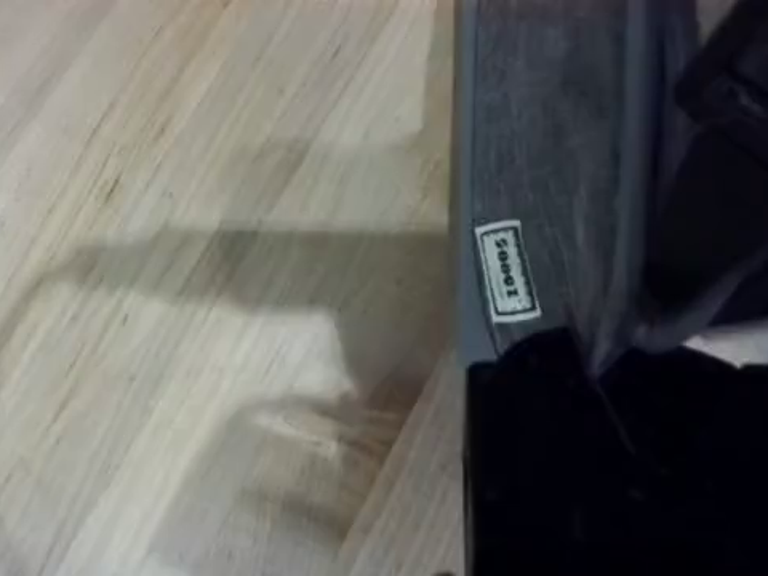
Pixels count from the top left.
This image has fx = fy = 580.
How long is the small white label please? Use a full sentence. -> Lengthwise, the small white label comes in at around 0.030 meters.
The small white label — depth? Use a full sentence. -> Along the camera's viewing axis, the small white label is 0.174 meters out.
